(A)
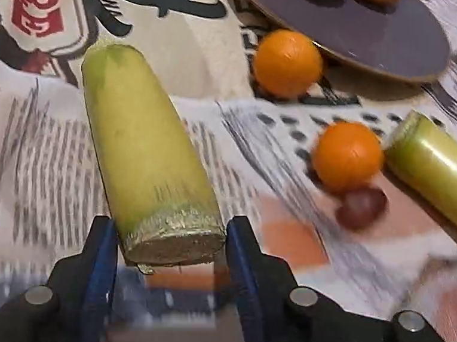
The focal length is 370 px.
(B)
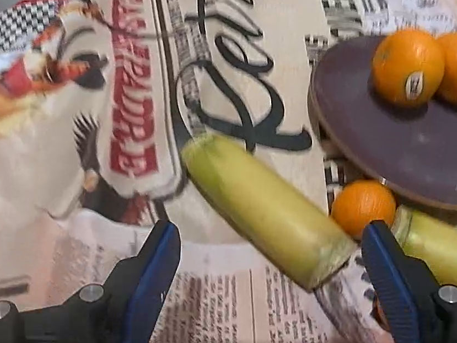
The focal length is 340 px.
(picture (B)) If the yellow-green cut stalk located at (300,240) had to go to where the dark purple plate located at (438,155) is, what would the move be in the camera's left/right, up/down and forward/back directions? right 11.0 centimeters, up 3.9 centimeters, forward 6.7 centimeters
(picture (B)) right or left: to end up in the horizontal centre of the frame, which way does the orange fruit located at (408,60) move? left
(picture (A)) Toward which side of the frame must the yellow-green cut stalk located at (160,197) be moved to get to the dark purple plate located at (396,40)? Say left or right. right
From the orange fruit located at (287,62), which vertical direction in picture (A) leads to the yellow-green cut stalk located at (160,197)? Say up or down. down
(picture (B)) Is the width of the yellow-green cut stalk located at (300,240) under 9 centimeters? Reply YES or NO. YES
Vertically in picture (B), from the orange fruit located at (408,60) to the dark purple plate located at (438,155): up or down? down
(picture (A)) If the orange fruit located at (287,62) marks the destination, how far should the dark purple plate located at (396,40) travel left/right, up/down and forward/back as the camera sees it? left 11.5 centimeters, down 3.6 centimeters, back 6.3 centimeters
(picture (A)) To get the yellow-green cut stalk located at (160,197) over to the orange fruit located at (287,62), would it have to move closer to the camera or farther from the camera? farther
